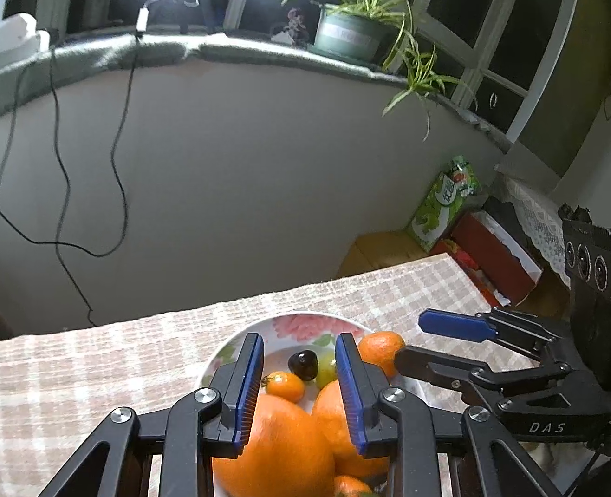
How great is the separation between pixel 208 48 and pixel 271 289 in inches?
24.64

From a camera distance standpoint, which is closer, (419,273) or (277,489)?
(277,489)

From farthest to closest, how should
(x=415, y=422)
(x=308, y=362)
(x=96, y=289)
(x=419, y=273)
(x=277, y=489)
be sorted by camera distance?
(x=96, y=289) > (x=419, y=273) > (x=308, y=362) > (x=277, y=489) > (x=415, y=422)

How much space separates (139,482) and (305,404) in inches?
6.52

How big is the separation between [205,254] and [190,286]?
10.4 centimetres

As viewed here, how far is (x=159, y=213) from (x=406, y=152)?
57.1cm

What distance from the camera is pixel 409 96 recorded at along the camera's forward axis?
52.6 cm

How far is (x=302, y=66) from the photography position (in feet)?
1.294

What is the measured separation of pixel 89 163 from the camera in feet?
1.029

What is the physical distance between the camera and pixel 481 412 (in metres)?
0.061

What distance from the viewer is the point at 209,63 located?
0.324 metres

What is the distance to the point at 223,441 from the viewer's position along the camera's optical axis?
0.063 meters

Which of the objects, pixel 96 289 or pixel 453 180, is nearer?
pixel 96 289

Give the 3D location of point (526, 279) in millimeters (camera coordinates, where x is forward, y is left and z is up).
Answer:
(637, -637, -77)

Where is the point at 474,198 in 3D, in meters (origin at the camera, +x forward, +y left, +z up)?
(0.766, -0.521, 0.163)

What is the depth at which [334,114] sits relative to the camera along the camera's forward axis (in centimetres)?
48.7

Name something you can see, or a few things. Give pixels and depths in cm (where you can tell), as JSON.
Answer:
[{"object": "red box", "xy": [495, 256], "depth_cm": 71.3}, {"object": "dark round fruit", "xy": [305, 363], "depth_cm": 20.0}, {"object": "floral bowl", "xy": [231, 353]}, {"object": "mandarin", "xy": [380, 349], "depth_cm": 19.3}, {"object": "green packet", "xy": [444, 199], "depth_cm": 79.1}]

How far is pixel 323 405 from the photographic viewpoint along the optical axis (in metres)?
0.156
